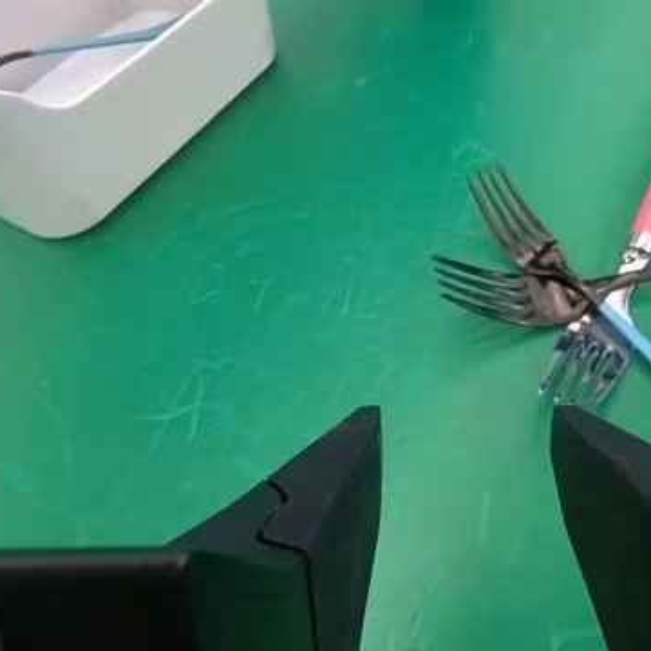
If a hook dragged the white bin @ (40, 147) horizontally until it reached the nearer side edge of the picture, would it move left or right? Format: JSON
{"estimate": "left"}
Sweeping sideways from the photo's centre, which direction gets you to the edge without ever passing the white bin @ (40, 147), right or left? Format: JSON
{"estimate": "right"}
